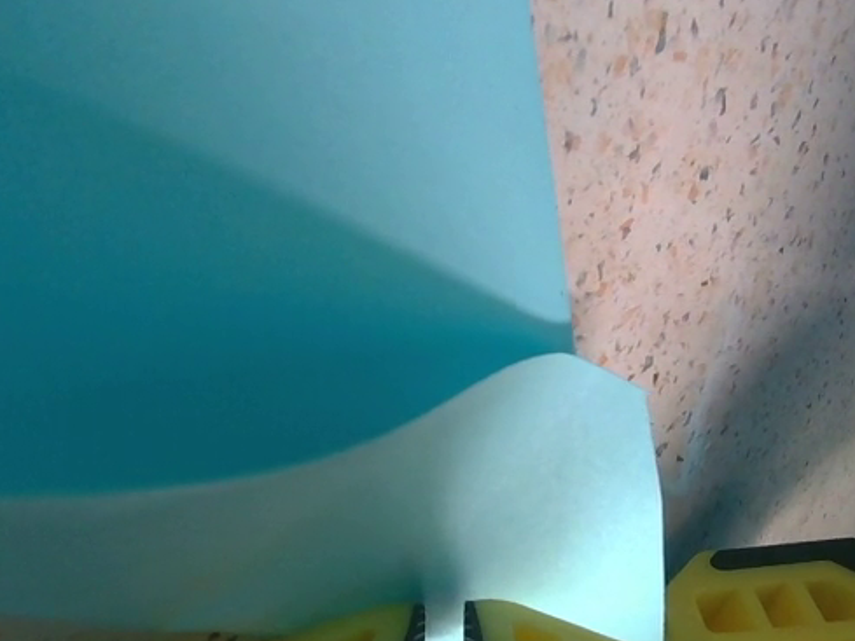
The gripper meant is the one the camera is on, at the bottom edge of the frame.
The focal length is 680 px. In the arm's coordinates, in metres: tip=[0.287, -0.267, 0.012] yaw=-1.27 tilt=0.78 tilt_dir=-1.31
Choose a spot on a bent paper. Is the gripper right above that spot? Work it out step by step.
Bent paper: at (222, 222)
Where the gripper would land: (433, 623)
Gap right in the image ≈ -0.021 m
Gap up in the image ≈ 0.060 m
Image right, in the arm's axes = (cos(yaw), sin(yaw)) = (cos(-1.27), sin(-1.27)) = (0.296, -0.955)
Image up, in the arm's axes = (-sin(yaw), cos(yaw)) = (0.955, 0.296)
Move = gap right · image right + gap up · image up = -0.021 · (0.296, -0.955) + 0.060 · (0.955, 0.296) = (0.051, 0.038) m
Goal = tip + move = (0.287, -0.267) + (0.051, 0.038) = (0.338, -0.229) m
Length of the move = √(0.051² + 0.038²) = 0.064 m
Lined up (within 0.02 m)? 0.064 ≥ 0.02, so no
